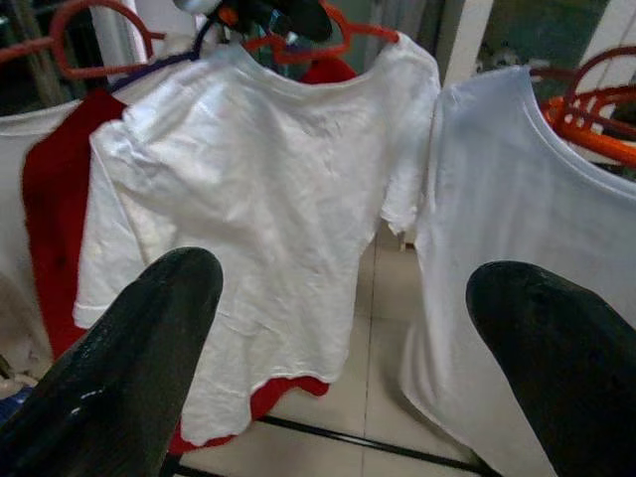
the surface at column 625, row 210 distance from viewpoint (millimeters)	336
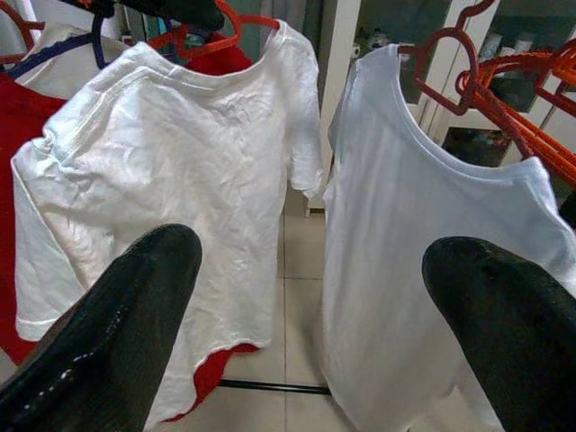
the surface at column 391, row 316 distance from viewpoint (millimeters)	496
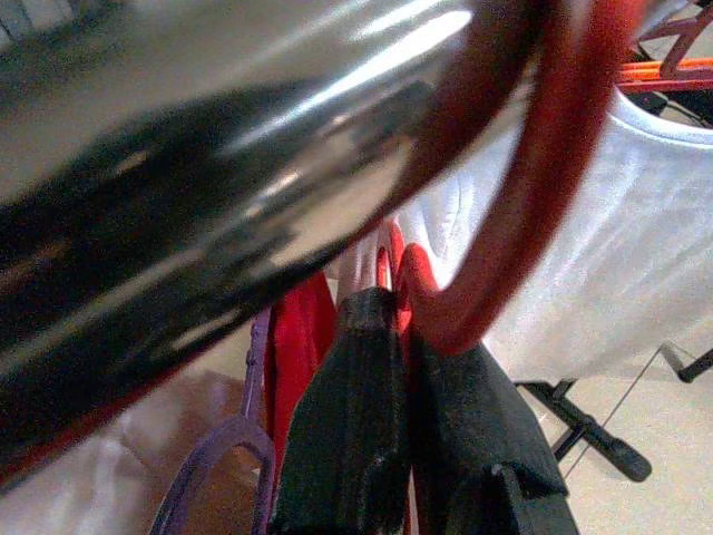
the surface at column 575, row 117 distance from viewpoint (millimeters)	71
